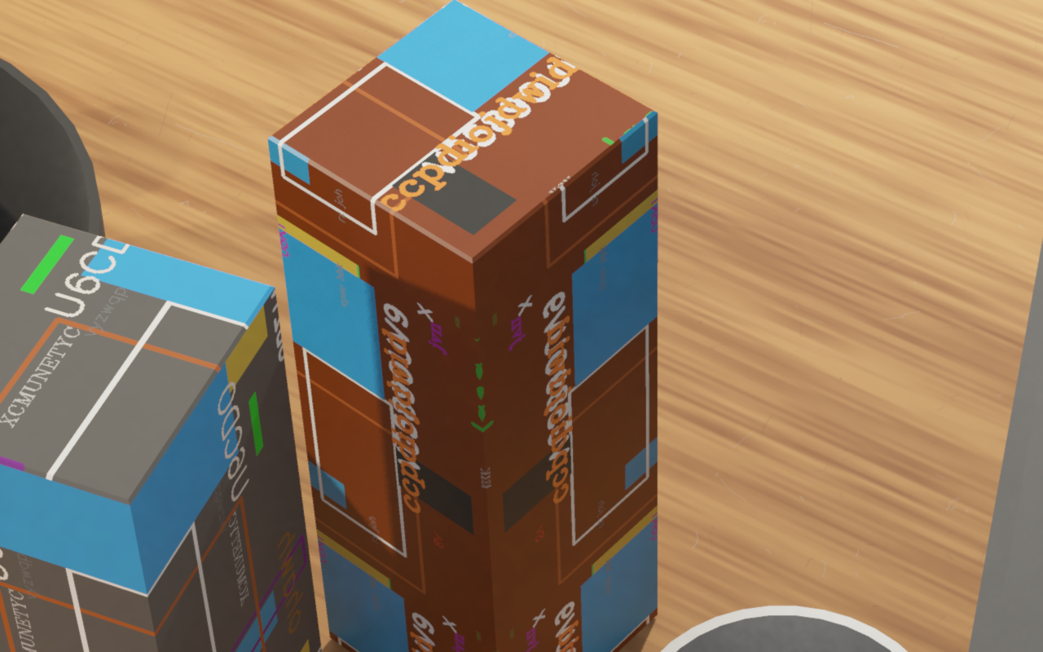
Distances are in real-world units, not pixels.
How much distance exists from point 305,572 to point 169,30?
353 millimetres

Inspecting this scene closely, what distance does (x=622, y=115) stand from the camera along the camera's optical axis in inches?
29.37

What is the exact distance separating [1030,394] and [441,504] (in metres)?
0.27

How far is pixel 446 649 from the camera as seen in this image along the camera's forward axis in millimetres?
841

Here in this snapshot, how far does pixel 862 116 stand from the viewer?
1037mm

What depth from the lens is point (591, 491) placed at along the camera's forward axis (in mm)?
819

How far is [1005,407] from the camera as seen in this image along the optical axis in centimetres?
94.3

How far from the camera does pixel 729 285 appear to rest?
3.226 feet

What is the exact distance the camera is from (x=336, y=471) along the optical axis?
824 mm

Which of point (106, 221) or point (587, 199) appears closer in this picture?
point (587, 199)

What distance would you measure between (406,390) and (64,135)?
0.16m

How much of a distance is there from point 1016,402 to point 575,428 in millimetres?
258

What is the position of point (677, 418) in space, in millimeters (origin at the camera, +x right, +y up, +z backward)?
(48, -29, -945)

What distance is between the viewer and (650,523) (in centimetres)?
85.7

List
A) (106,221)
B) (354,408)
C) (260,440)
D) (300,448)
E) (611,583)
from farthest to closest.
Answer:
(106,221), (300,448), (611,583), (354,408), (260,440)

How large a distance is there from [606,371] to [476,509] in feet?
0.16

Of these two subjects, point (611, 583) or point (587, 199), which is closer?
point (587, 199)

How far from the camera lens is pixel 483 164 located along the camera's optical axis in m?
0.74

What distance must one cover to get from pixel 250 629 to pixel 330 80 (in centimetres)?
34.7

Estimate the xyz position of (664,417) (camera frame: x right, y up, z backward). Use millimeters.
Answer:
(44, -28, -945)

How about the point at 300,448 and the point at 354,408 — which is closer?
the point at 354,408

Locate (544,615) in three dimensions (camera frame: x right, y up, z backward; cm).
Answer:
(0.6, -7.9, -83.3)

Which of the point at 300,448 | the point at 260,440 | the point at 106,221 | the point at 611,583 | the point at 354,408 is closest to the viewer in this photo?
the point at 260,440
